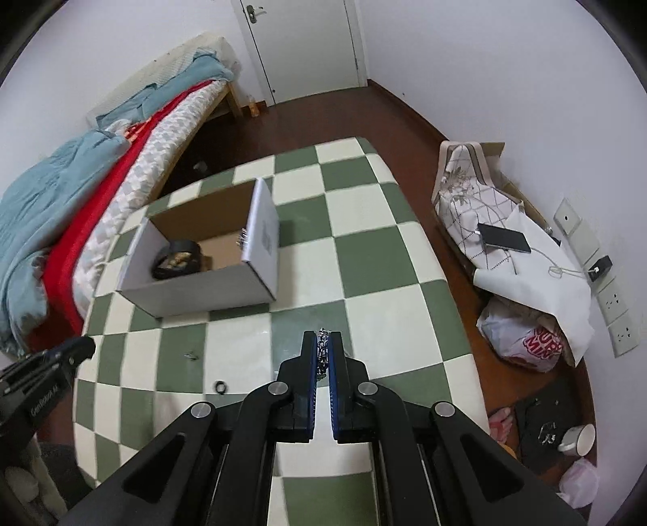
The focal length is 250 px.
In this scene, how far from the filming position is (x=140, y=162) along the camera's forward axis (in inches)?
23.66

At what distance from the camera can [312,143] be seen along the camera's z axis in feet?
4.115

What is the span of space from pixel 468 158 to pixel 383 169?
43.1 cm

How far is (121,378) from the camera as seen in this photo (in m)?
0.226

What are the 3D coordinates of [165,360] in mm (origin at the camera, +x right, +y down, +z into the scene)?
(-179, 98, 233)

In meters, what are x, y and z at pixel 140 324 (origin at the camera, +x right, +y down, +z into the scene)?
(-0.245, 0.067, 0.266)

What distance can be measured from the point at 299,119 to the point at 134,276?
166.7 cm

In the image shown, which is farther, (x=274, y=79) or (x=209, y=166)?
(x=274, y=79)

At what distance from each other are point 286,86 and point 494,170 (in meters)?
1.902

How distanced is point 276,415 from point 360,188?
0.996ft

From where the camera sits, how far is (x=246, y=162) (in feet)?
4.197

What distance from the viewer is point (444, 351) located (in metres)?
0.191

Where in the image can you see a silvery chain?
(322, 347)

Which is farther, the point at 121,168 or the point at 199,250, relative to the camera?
the point at 121,168

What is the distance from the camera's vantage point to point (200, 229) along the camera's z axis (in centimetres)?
30.4

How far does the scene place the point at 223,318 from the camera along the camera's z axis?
0.249 m

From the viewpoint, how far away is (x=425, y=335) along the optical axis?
202mm

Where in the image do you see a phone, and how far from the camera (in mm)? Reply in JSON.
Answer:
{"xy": [506, 238], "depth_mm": 491}

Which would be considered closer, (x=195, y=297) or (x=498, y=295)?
(x=195, y=297)
